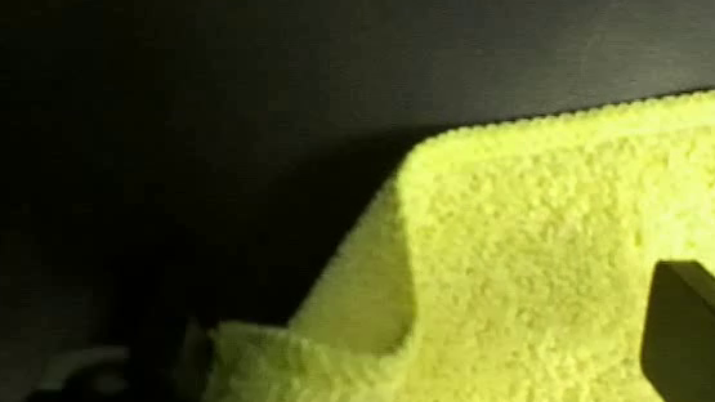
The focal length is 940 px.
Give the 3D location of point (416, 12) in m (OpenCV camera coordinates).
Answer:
(0.010, -0.033, 0.166)

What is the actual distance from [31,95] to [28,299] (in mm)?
34

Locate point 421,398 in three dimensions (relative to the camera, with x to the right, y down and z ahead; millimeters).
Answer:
(11, 36, 177)

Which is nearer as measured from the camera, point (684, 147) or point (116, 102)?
point (116, 102)

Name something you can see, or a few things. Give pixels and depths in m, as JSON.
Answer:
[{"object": "towel", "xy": [531, 306], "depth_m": 0.182}]

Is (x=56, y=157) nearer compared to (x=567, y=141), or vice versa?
(x=56, y=157)

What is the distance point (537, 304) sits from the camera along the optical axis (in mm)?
183

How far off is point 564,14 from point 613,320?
59mm

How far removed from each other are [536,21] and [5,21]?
0.304 feet

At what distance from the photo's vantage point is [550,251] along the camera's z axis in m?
0.181

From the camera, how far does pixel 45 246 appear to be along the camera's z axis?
154mm

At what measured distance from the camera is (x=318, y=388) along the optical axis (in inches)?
6.47

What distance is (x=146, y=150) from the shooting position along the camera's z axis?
15.6 cm

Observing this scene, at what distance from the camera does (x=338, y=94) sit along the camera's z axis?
0.165 meters

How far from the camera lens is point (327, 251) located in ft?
0.558

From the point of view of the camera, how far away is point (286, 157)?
0.164 m

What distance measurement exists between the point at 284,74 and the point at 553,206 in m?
0.056
